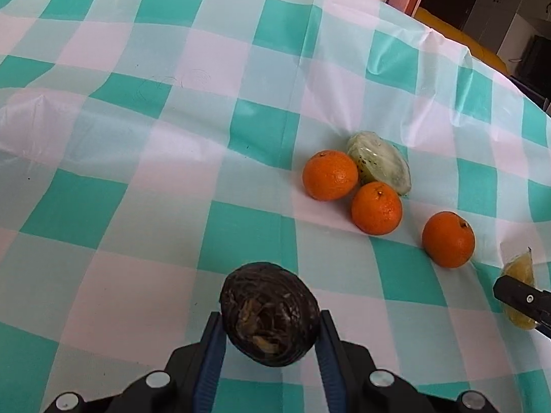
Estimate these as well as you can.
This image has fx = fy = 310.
What width must the gripper clear to close on the dark wrinkled fruit?
A: 1.3 centimeters B: 2.9 centimeters C: 4.2 centimeters D: 2.0 centimeters
C

How far from the teal-and-white checked tablecloth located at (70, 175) is the dark wrinkled fruit located at (269, 314)?
A: 3.6 centimeters B: 17.1 centimeters C: 7.8 centimeters D: 37.4 centimeters
B

What distance is the dark wrinkled fruit from the camera at?
A: 10.7 centimeters B: 6.5 centimeters
A

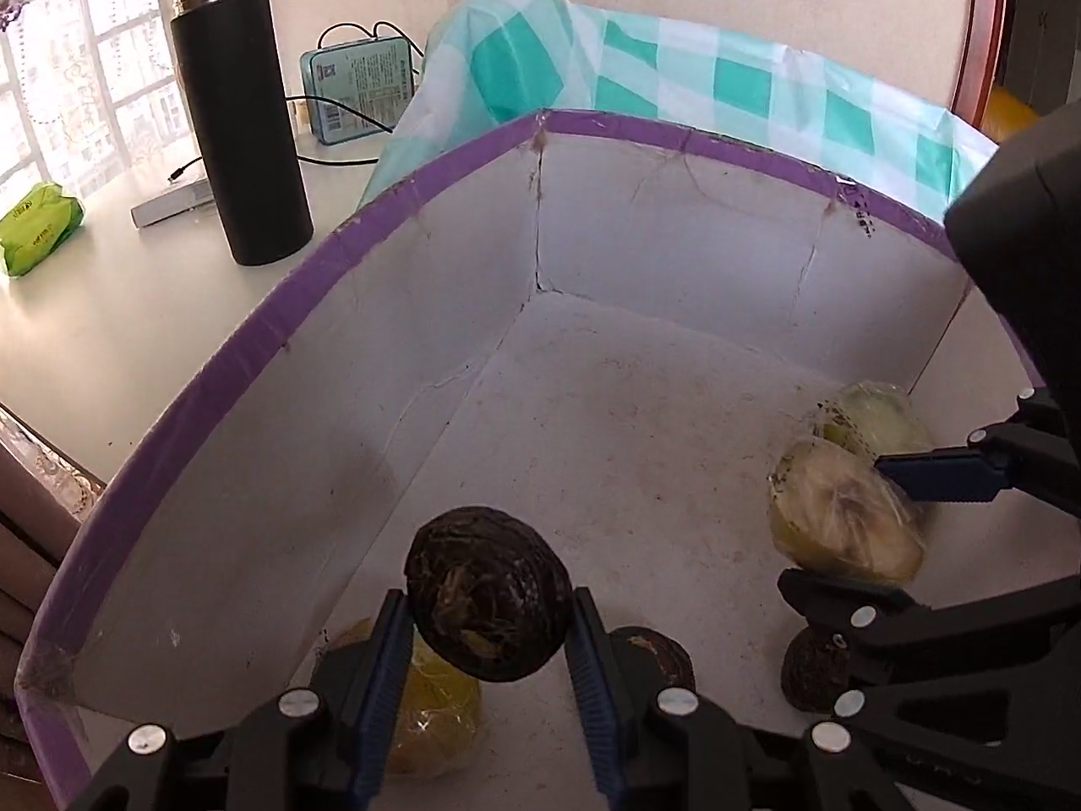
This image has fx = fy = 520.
What width must the gripper clear to close on the dark brown wrinkled fruit?
A: 3.5 centimeters B: 1.8 centimeters C: 0.5 centimeters D: 0.9 centimeters
A

How far from the dark brown wrinkled fruit located at (483, 571) is the black flask located at (240, 115)?
A: 62.5 centimeters B: 32.3 centimeters C: 121.0 centimeters D: 234.5 centimeters
B

What distance is the dark brown wrinkled fruit from the camera at?
A: 2.2 centimeters B: 4.9 centimeters C: 10.7 centimeters D: 1.0 centimeters
C

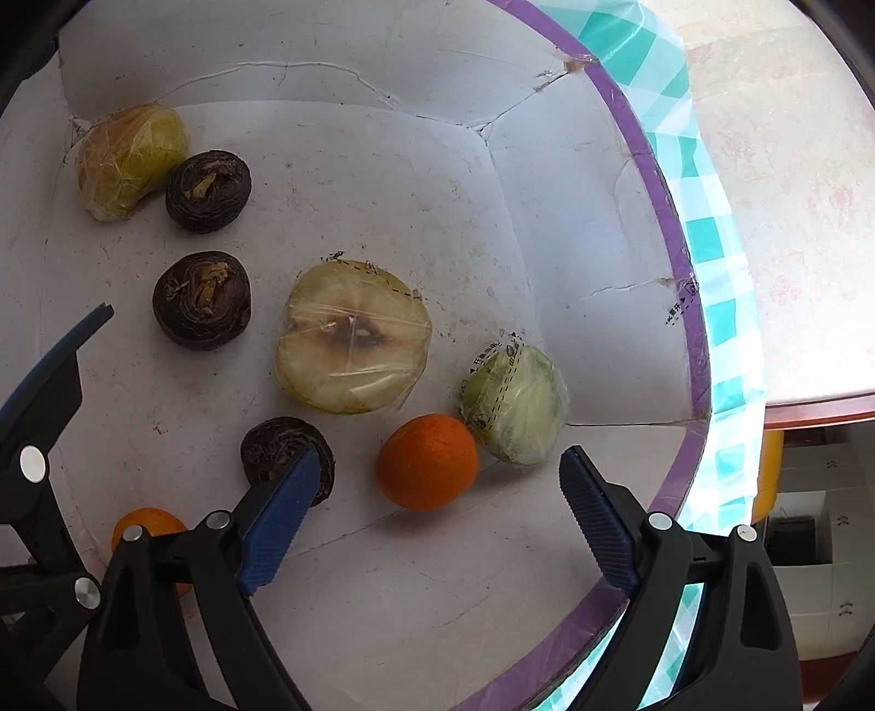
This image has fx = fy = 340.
What width must the gripper clear to close on the orange?
A: 3.3 centimeters B: 4.8 centimeters
B

How far from the teal checked cloth located at (711, 246) is the orange located at (426, 462)?
A: 45.3 centimeters B: 127.7 centimeters C: 76.1 centimeters
A

What distance is the teal checked cloth from the camera at?
A: 31.9 centimeters B: 46.7 centimeters C: 68.4 centimeters
A

